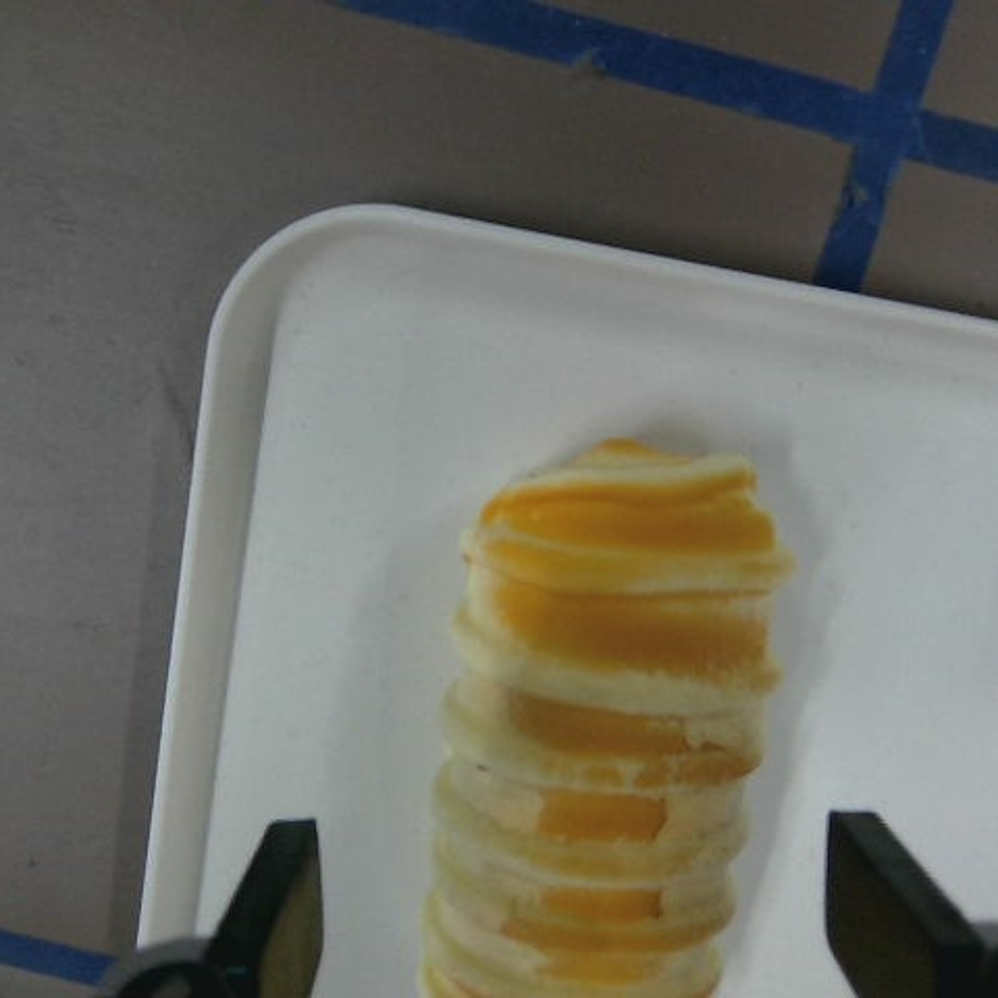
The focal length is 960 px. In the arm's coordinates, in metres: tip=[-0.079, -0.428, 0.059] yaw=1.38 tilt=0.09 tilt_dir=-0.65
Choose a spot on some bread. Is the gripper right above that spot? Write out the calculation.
Bread: at (612, 687)
Where the gripper would land: (567, 799)
Gap right in the picture ~ 0.008 m
Gap up in the picture ~ 0.023 m
Picture right, in the arm's axes = (cos(yaw), sin(yaw)) = (cos(1.38), sin(1.38)) = (0.190, 0.982)
Picture up, in the arm's axes = (-sin(yaw), cos(yaw)) = (-0.982, 0.190)
Move = gap right * picture right + gap up * picture up = 0.008 * (0.190, 0.982) + 0.023 * (-0.982, 0.190) = (-0.021, 0.012) m
Goal = tip + move = (-0.079, -0.428) + (-0.021, 0.012) = (-0.100, -0.416) m
Distance to move = sqrt((-0.021)**2 + 0.012**2) = 0.024 m
Lined up (within 0.02 m)? 0.024 >= 0.02, so no
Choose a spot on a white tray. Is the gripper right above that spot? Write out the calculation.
White tray: at (992, 622)
Where the gripper would land: (567, 799)
Gap right in the picture ~ 0.095 m
Gap up in the picture ~ 0.020 m
Picture right, in the arm's axes = (cos(yaw), sin(yaw)) = (cos(1.38), sin(1.38)) = (0.190, 0.982)
Picture up, in the arm's axes = (-sin(yaw), cos(yaw)) = (-0.982, 0.190)
Move = gap right * picture right + gap up * picture up = 0.095 * (0.190, 0.982) + 0.020 * (-0.982, 0.190) = (-0.002, 0.097) m
Goal = tip + move = (-0.079, -0.428) + (-0.002, 0.097) = (-0.081, -0.331) m
Distance to move = sqrt((-0.002)**2 + 0.097**2) = 0.097 m
Lined up (within 0.02 m)? 0.097 >= 0.02, so no
